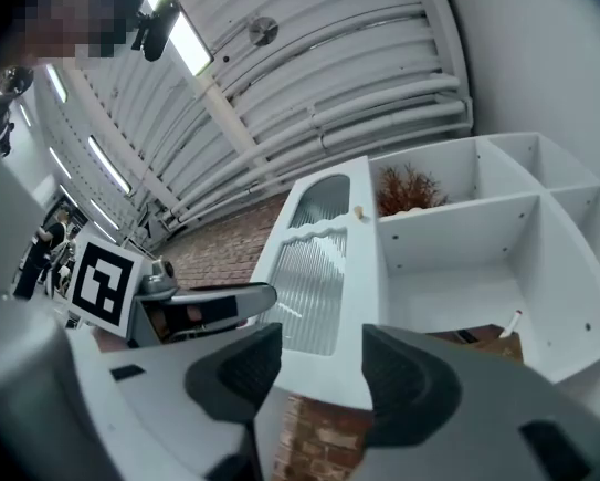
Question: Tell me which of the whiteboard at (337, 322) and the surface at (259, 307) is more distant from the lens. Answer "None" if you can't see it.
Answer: None

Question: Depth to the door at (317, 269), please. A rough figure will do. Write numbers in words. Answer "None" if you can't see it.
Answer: thirty-three centimetres

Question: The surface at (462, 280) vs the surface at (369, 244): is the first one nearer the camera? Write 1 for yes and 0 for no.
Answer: 0

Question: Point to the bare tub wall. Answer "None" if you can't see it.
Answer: None

